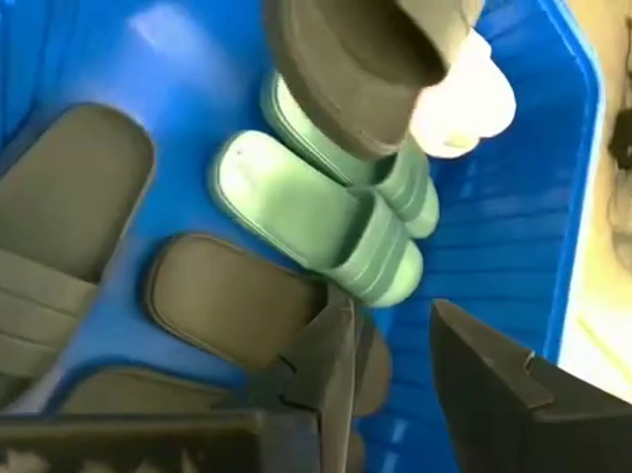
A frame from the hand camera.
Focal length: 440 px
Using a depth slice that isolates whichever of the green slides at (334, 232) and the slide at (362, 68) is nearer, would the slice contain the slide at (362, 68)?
Yes.

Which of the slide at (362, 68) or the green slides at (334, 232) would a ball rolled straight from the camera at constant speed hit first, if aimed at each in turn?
The slide.

